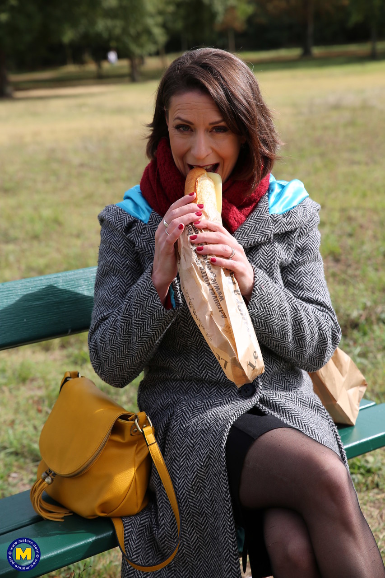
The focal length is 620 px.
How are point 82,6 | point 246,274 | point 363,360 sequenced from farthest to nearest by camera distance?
point 82,6, point 363,360, point 246,274

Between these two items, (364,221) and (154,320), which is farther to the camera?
(364,221)

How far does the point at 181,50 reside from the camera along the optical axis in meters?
57.0

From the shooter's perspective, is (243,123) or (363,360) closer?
(243,123)

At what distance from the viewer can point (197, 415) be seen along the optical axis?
211 cm

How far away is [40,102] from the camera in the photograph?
2508cm

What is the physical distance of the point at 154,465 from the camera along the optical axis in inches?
81.4

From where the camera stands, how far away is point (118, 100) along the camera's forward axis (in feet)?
76.6

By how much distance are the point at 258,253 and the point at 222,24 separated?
54.8 metres

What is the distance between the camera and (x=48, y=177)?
9500 millimetres

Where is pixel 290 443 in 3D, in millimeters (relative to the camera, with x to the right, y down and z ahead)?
(297, 467, 1886)

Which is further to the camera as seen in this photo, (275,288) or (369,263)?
(369,263)

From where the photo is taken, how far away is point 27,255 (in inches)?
234

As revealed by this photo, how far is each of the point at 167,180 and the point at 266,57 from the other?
160 feet

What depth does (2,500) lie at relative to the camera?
2250 mm

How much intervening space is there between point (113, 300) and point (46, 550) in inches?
33.3

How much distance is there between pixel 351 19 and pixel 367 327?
43.8 metres

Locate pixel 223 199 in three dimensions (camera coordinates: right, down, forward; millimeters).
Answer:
(113, -324, 2262)

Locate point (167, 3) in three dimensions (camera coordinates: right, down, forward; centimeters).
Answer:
(-166, -1868, 4081)

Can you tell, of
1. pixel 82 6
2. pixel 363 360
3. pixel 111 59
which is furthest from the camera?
pixel 111 59

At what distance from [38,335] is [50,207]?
5482mm

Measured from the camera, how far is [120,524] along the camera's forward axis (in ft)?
6.54

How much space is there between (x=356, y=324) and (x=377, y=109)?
1065 centimetres
